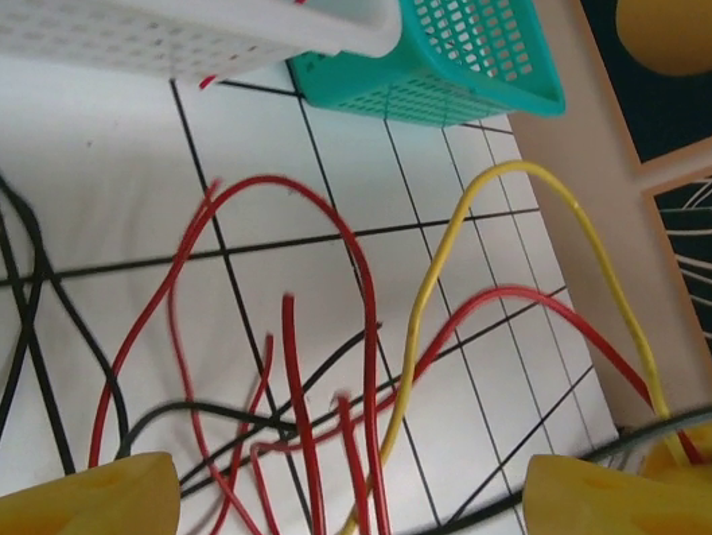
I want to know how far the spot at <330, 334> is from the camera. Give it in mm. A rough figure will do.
313
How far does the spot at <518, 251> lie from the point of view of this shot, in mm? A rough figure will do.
573
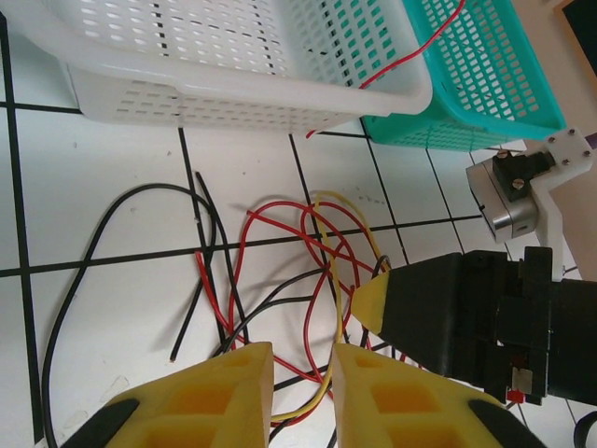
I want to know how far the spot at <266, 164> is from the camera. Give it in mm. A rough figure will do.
303
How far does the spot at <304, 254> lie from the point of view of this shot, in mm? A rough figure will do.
295
